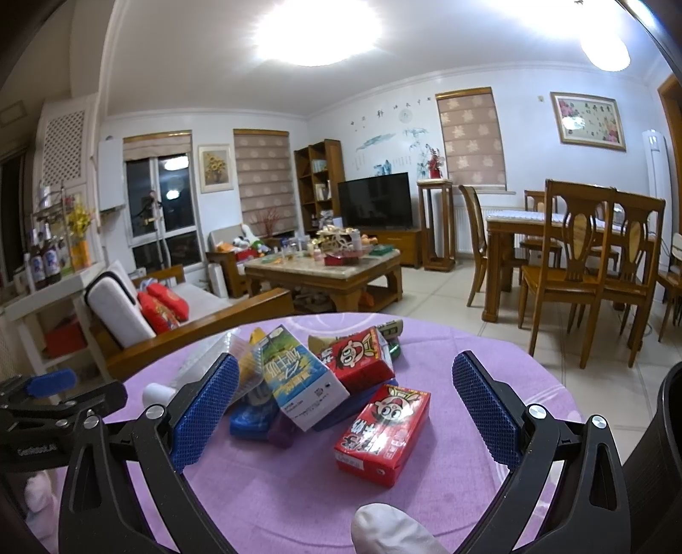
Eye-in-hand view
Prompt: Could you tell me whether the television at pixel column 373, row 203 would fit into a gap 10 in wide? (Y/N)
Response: N

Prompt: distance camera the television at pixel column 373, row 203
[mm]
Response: Close to 3612 mm.

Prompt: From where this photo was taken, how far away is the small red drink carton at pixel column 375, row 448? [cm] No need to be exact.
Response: 15 cm or so.

